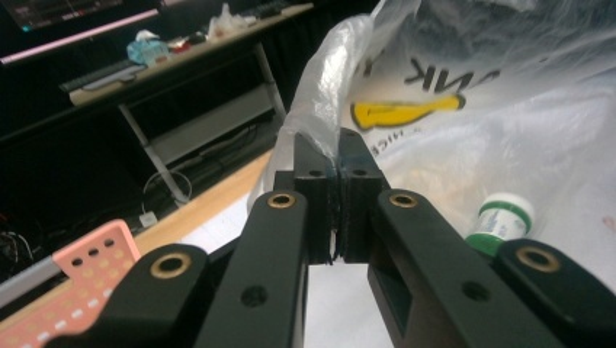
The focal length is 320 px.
Question: Of the two, pixel (134, 331) and pixel (103, 16), which one is farther back? Answer in JSON.
Answer: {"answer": "pixel (103, 16)"}

Question: What is the distance between the camera and pixel (44, 321)? Give it in m. Answer in JSON.
Answer: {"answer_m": 0.289}

Question: Check: pixel (221, 31) nearer than 0.7 m to camera? Answer in JSON.
Answer: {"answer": false}

Question: Which is nearer to us in this shot, pixel (193, 58) or pixel (106, 71)? Answer in JSON.
Answer: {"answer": "pixel (193, 58)"}

